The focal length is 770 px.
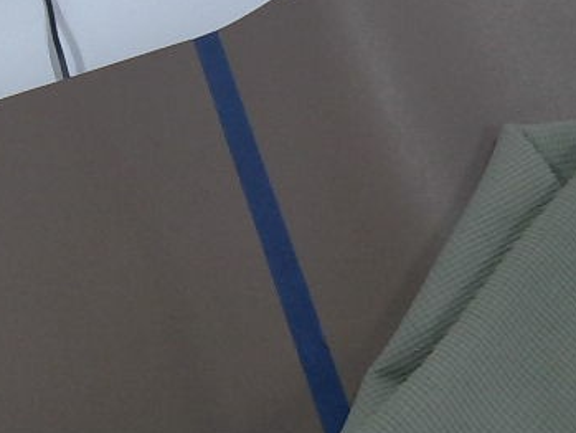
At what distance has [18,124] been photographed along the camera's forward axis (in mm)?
291

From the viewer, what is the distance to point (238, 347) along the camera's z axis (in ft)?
0.842

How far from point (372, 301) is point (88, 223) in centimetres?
10.5

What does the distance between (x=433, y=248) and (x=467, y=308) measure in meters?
0.025

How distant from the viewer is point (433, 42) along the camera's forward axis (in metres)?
0.300

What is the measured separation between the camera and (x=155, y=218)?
0.275 meters

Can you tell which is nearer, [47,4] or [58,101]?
[58,101]

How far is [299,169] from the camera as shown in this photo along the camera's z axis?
11.04 inches

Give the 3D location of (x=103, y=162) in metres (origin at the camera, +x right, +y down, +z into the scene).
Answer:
(-0.069, -0.020, 0.284)

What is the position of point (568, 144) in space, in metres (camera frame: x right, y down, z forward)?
(0.100, -0.025, 0.281)

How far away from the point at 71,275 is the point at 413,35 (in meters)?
0.158

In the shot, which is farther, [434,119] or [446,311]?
[434,119]

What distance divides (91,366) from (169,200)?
6.5 centimetres

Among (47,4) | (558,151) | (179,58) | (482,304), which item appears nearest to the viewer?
(482,304)

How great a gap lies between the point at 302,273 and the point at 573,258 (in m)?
0.090

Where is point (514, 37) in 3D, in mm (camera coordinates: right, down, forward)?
(86, -68, 300)

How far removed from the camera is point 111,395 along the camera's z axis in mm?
251

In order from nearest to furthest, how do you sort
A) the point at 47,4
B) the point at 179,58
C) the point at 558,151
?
the point at 558,151, the point at 179,58, the point at 47,4

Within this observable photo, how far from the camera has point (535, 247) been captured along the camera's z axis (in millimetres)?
262

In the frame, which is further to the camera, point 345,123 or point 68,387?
point 345,123

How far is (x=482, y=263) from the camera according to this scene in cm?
26.3

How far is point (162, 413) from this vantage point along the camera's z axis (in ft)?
0.816

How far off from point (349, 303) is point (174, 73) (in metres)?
0.113
